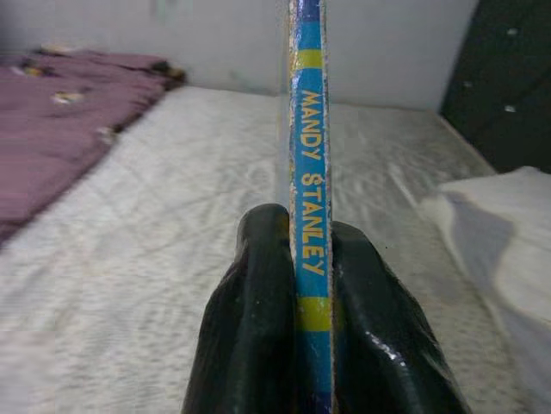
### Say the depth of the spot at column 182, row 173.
85.2 centimetres or so.

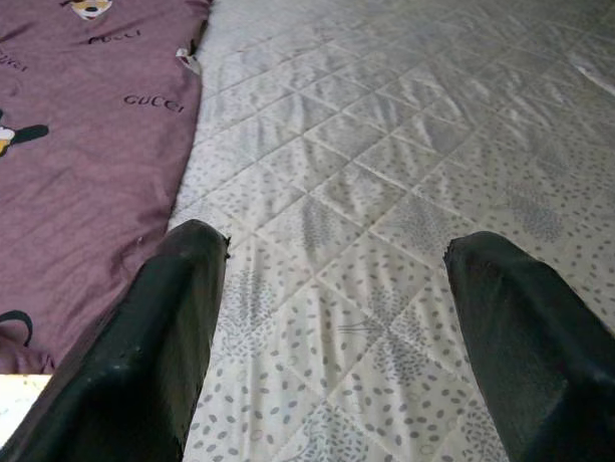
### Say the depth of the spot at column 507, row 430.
7.7 centimetres or so.

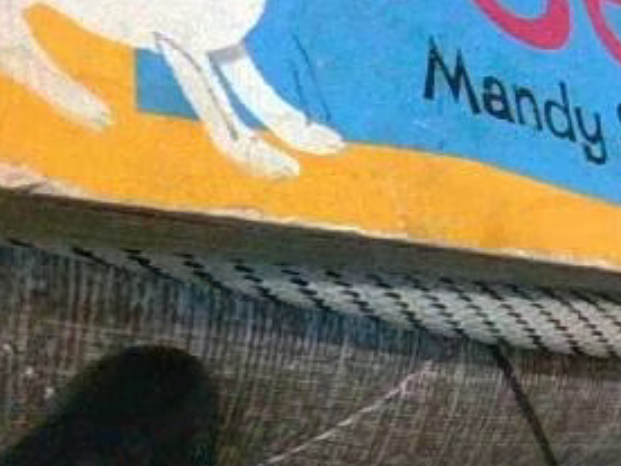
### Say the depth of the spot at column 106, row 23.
8.9 centimetres or so.

